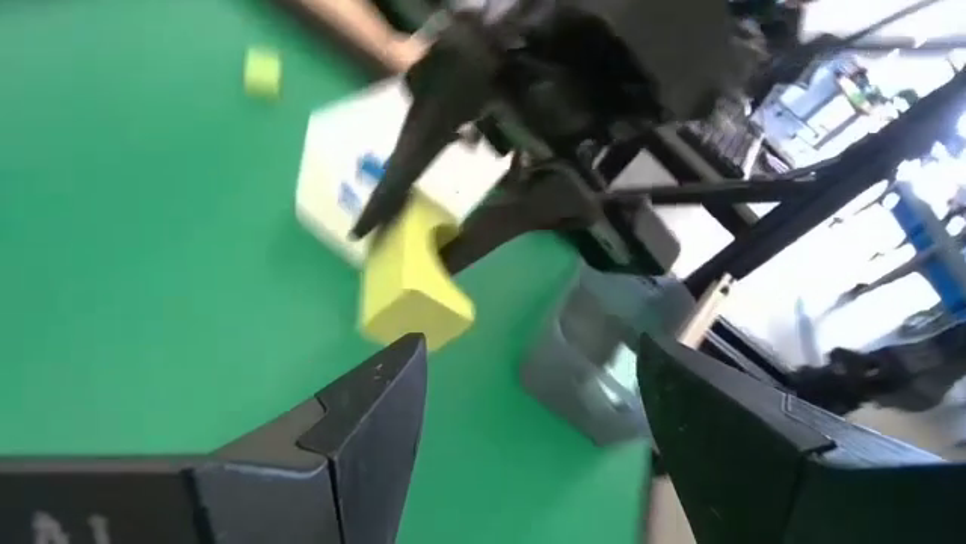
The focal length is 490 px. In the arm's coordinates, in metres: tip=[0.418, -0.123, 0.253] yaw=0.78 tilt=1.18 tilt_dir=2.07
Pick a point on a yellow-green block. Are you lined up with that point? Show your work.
Yellow-green block: pixel (414, 301)
Going straight down, the gripper lands: below the image
Offset right in the image ≈ -0.009 m
Offset up in the image ≈ 0.049 m
Image right, in the arm's axes = (cos(yaw), sin(yaw)) = (cos(0.78), sin(0.78)) = (0.711, 0.703)
Image up, in the arm's axes = (-sin(yaw), cos(yaw)) = (-0.703, 0.711)
Move = offset right * image right + offset up * image up = -0.009 * (0.711, 0.703) + 0.049 * (-0.703, 0.711) = (-0.041, 0.029) m
Goal = tip + move = (0.418, -0.123) + (-0.041, 0.029) = (0.377, -0.094) m
Length of the move = sqrt((-0.041)^2 + 0.029^2) = 0.050 m
Lined up (within 0.02 m)? 0.050 >= 0.02, so no
